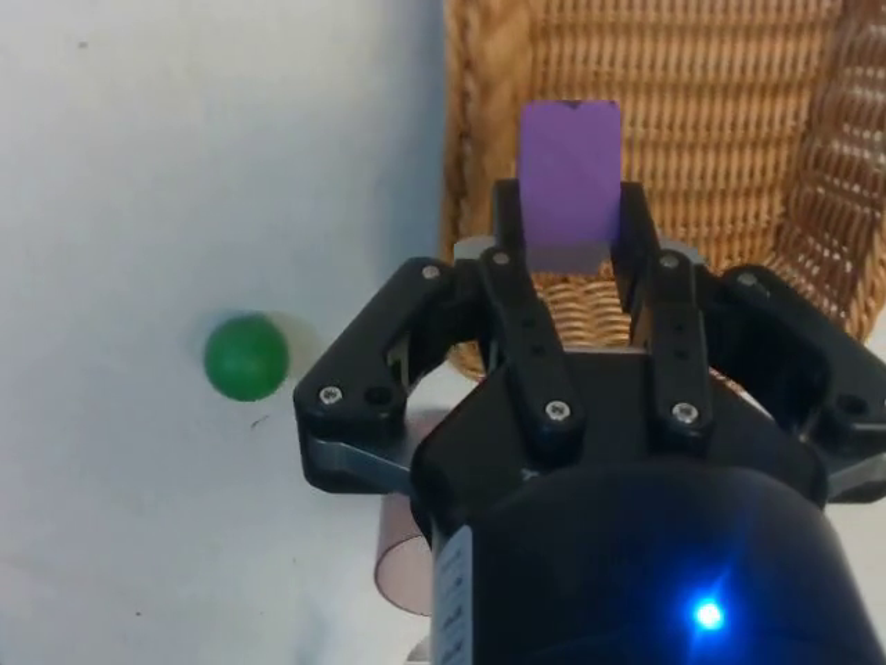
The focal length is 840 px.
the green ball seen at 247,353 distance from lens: 42 cm
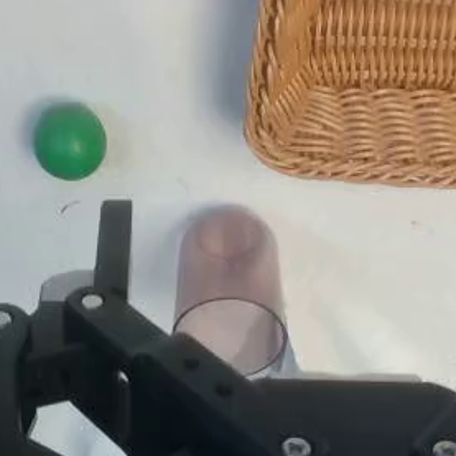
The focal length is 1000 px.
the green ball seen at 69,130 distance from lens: 58 cm
